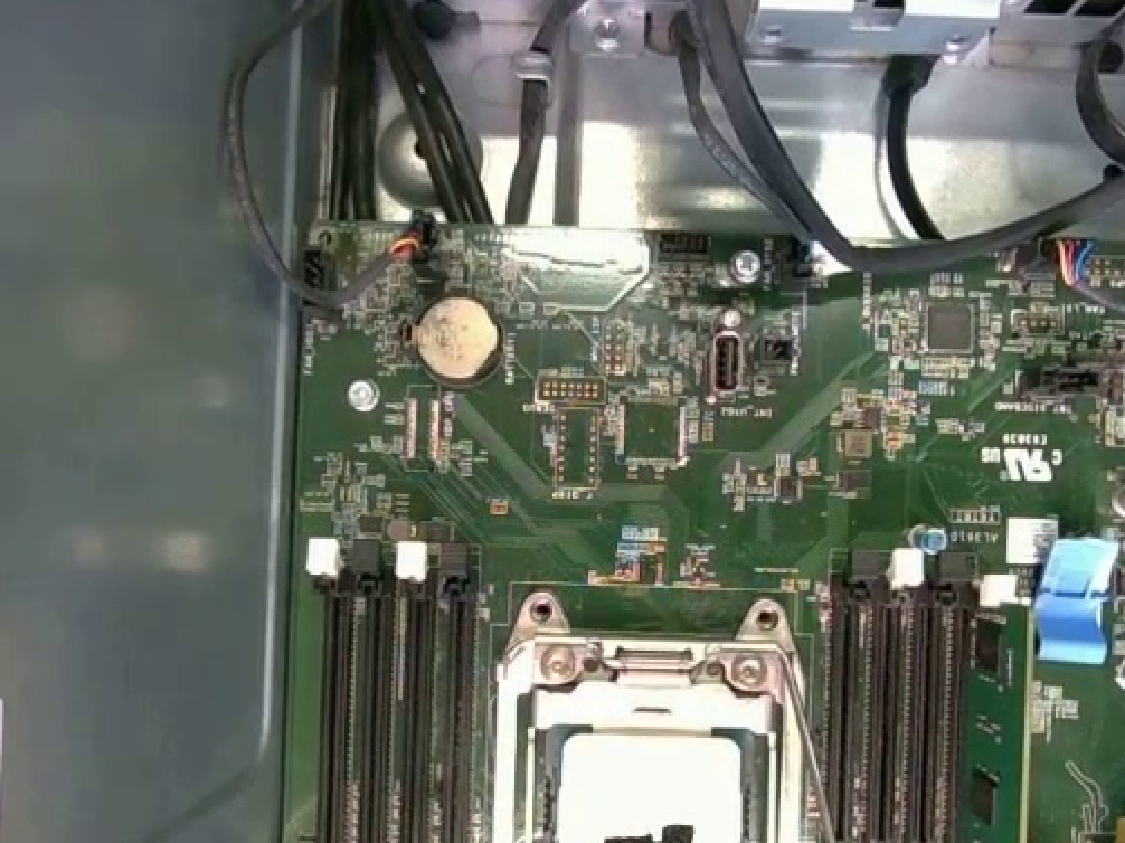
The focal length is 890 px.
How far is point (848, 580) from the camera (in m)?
0.209
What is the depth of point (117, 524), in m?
0.146
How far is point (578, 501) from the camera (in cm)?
22.1
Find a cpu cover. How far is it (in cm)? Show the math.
Location: (640, 665)
Edges: (493, 775), (817, 757)
Span in the image = sqrt((817 - 493)^2 + (775 - 757)^2) = 324 px
True span ≈ 7.9 cm
Distance = focal length * true span / span in the image = 890 * 7.9 / 324 = 21.7 cm
